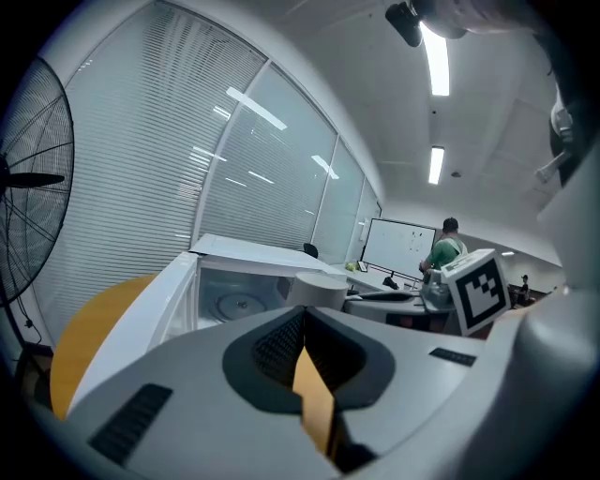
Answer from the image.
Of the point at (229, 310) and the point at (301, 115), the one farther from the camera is the point at (301, 115).
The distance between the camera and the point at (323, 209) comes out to 1.53 metres.
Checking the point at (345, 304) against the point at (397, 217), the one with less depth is the point at (345, 304).
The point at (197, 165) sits 0.61 metres from the camera.
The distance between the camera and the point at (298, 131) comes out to 1.03 metres.
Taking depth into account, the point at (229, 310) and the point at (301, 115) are 1.47 metres apart.
